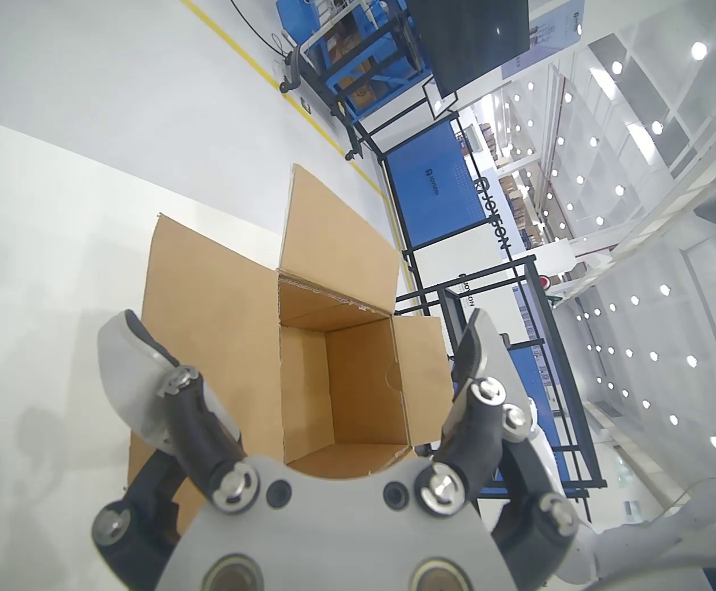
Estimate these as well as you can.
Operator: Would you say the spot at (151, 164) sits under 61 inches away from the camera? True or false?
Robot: True
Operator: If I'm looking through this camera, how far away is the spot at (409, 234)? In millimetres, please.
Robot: 3573 millimetres
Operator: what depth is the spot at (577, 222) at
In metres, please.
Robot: 4.649 metres
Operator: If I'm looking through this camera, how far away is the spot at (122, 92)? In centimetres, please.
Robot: 92.9 centimetres
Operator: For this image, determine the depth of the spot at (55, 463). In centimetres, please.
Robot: 18.1 centimetres
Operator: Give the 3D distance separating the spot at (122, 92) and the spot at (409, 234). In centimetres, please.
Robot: 306.7 centimetres
